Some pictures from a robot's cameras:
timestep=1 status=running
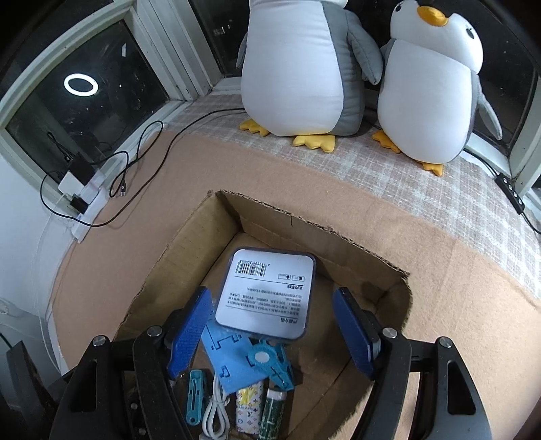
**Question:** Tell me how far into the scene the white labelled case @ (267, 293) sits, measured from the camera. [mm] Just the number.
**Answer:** 145

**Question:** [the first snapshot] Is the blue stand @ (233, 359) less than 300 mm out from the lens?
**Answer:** yes

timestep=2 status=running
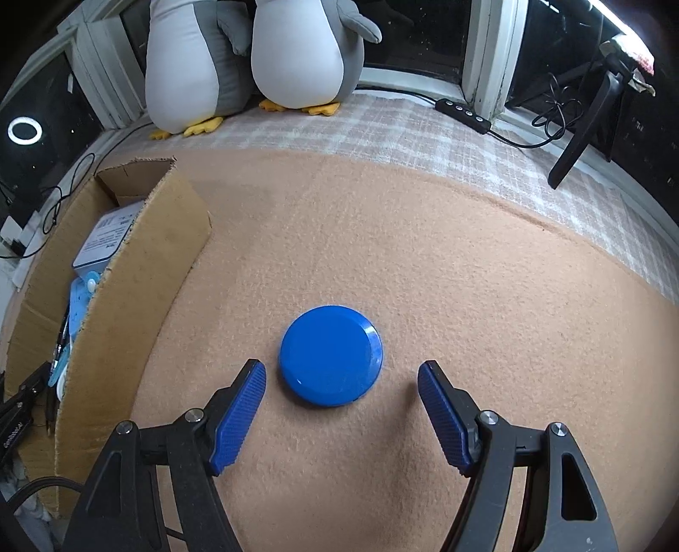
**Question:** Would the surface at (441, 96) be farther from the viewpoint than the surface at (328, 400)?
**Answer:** yes

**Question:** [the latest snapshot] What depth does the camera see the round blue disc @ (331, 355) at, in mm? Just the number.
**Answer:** 118

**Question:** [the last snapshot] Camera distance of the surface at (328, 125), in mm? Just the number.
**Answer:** 226

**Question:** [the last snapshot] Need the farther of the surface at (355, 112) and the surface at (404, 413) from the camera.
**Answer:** surface at (355, 112)

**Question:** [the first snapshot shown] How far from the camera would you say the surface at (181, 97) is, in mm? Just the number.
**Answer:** 420

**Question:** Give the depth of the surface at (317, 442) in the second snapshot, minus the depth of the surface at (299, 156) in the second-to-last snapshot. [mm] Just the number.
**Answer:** -135

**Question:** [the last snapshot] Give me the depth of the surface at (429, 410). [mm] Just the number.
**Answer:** 96

